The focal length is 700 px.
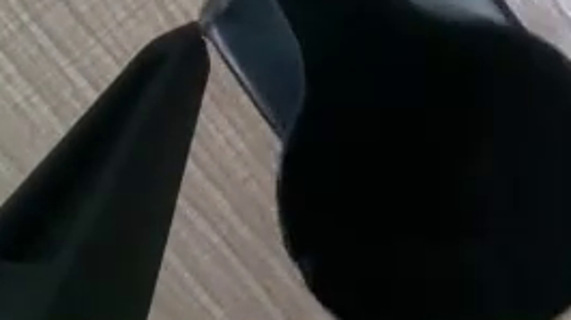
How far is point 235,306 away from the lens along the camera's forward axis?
0.210m

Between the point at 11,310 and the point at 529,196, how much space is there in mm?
51

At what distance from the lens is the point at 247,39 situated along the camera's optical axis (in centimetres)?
8.9

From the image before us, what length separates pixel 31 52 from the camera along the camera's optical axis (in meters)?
0.200

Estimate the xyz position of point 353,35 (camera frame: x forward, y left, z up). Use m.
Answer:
(0.062, -0.006, 0.011)

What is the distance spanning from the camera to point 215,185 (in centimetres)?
20.3

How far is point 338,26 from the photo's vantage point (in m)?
0.062

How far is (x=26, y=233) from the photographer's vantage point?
8.7 cm

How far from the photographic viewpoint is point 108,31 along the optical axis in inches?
7.73

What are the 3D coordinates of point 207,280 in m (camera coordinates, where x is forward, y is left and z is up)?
(0.209, 0.020, -0.033)

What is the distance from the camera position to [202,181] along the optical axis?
0.203 metres

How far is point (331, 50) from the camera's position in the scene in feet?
0.206

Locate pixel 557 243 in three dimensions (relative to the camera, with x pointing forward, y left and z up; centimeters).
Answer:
(6.1, -2.4, -0.8)
